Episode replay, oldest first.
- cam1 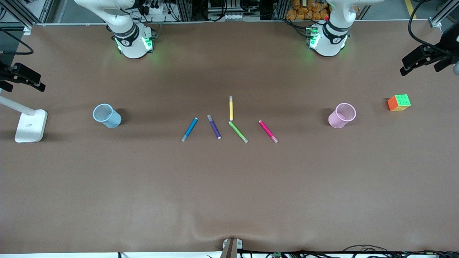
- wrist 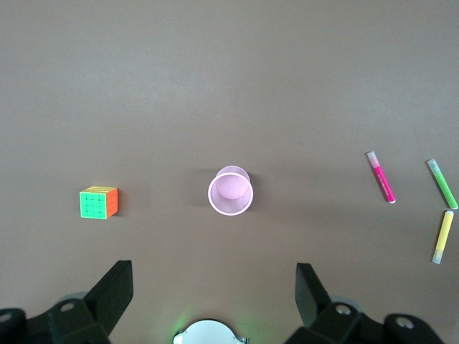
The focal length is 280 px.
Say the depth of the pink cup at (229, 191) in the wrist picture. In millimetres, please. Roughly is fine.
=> 643 millimeters
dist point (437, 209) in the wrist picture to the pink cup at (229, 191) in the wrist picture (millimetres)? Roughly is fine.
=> 486 millimeters
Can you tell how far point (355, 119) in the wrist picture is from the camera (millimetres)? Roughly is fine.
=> 612 millimeters
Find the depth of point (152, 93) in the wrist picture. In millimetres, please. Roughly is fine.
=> 619 millimeters
